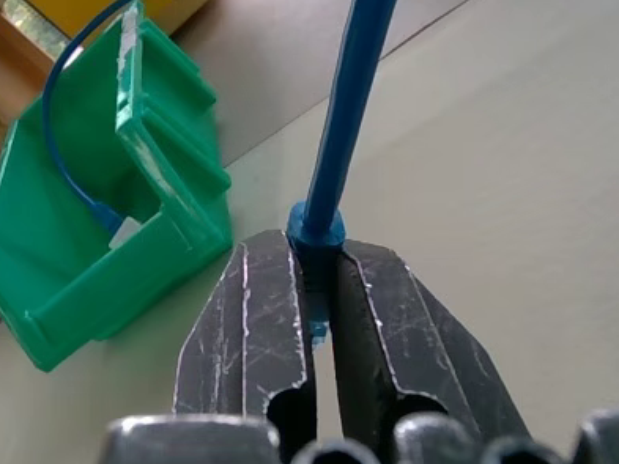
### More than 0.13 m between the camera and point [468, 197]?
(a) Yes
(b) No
(a) Yes

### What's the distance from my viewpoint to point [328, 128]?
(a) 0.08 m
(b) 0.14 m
(a) 0.08 m

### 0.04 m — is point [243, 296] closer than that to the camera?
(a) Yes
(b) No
(b) No

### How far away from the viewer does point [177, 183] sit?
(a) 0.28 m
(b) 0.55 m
(a) 0.28 m

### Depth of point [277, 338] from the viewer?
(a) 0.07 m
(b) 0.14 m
(a) 0.07 m

